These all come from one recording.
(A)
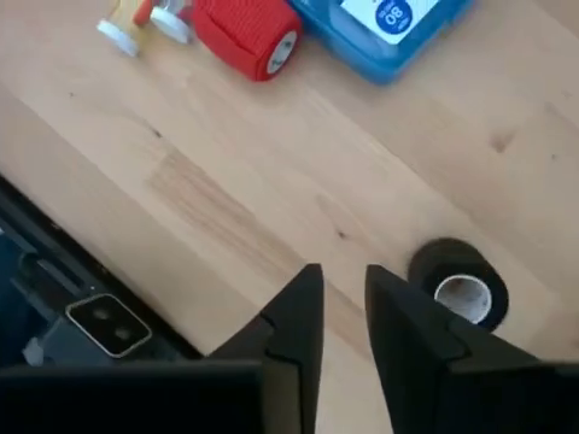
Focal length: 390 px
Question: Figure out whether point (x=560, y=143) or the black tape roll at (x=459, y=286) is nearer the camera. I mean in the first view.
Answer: black tape roll at (x=459, y=286)

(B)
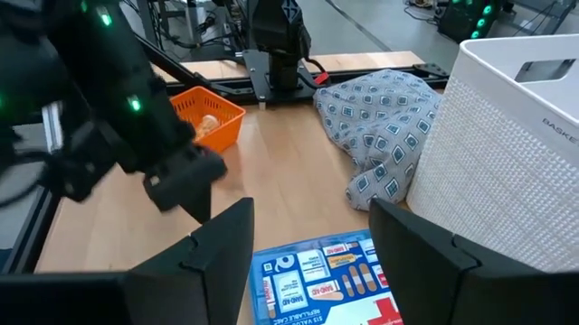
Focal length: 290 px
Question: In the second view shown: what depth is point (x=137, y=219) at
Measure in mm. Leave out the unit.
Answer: 365

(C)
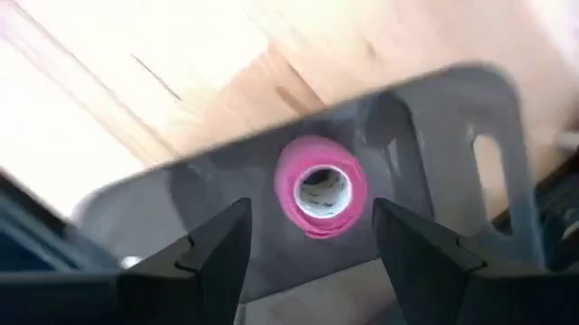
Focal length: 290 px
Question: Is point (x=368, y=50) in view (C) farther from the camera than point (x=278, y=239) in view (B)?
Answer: no

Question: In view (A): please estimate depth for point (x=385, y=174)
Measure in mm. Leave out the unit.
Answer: 271

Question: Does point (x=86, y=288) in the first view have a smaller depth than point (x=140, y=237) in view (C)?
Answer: no

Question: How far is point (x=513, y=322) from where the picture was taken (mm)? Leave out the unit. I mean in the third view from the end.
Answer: 268

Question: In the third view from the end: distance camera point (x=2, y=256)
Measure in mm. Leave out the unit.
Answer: 286

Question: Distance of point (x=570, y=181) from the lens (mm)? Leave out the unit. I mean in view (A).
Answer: 264

